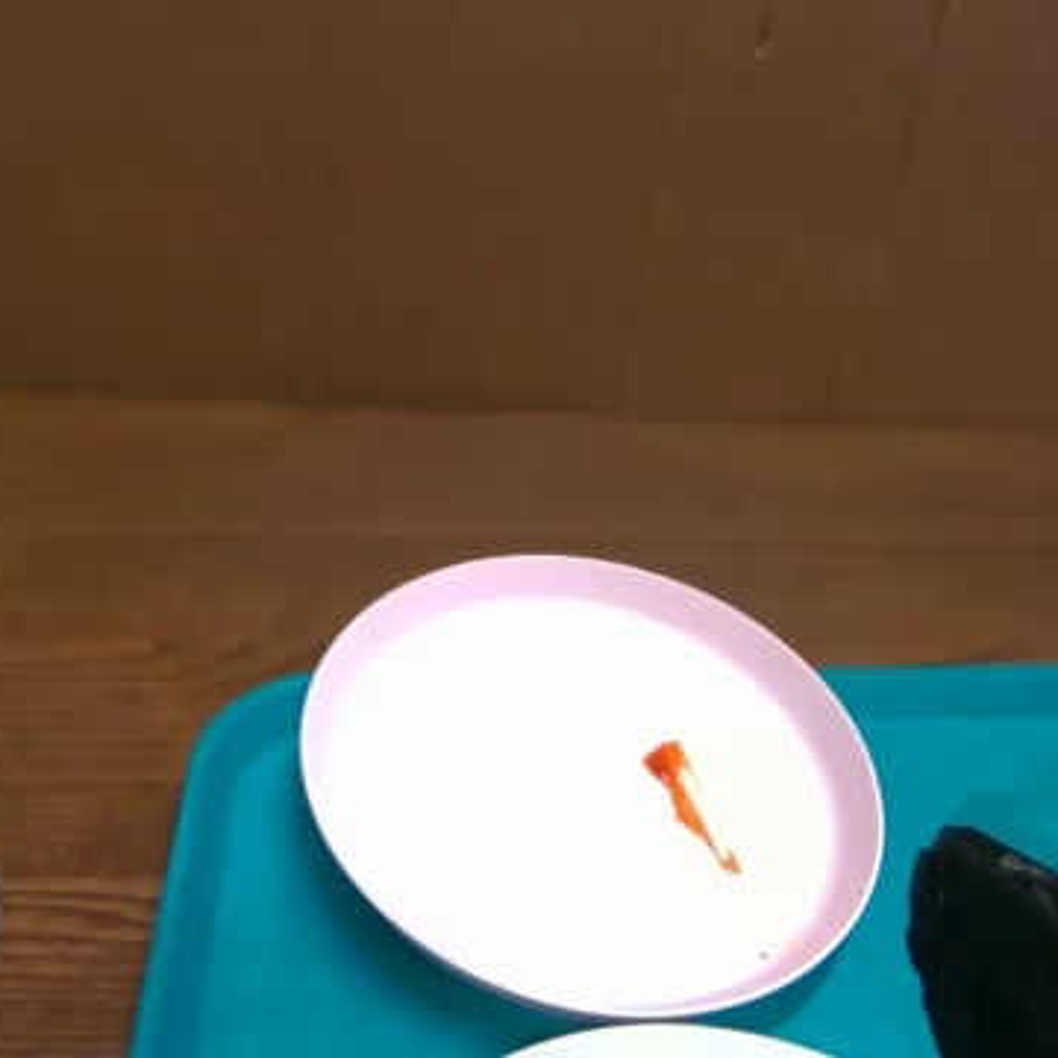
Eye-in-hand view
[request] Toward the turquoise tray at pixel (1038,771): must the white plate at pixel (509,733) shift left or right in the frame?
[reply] right
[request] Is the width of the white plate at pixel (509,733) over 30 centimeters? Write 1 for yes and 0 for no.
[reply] 0
